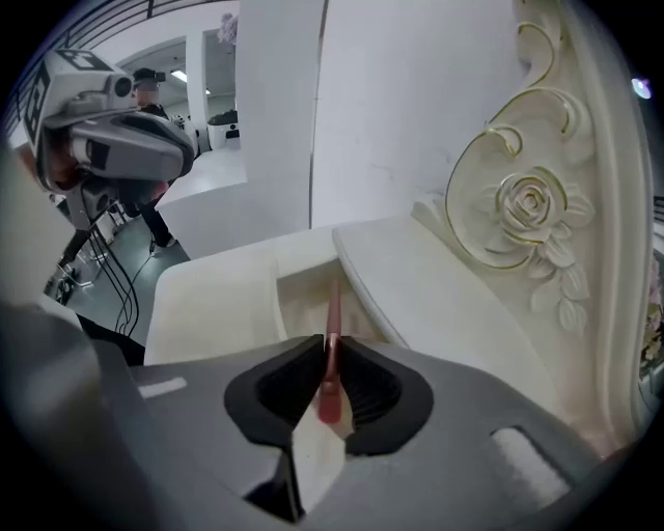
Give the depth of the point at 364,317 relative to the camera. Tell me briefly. I'd estimate 18.5 cm.
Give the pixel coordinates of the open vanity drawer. 302,302
